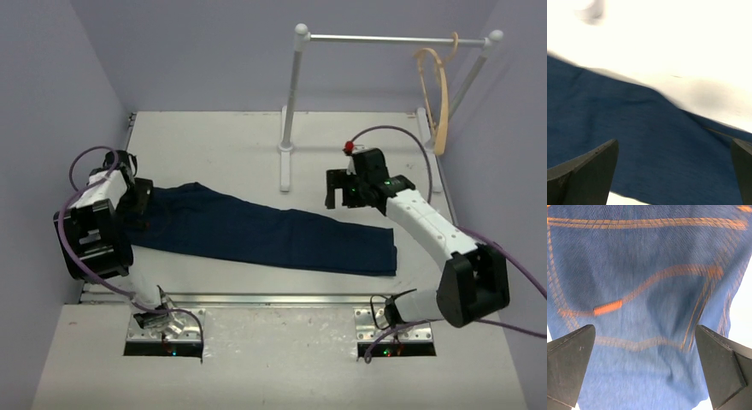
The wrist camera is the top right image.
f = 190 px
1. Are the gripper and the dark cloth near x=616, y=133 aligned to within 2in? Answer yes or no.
No
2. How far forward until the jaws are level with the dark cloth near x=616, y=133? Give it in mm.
The dark cloth near x=616, y=133: 88mm.
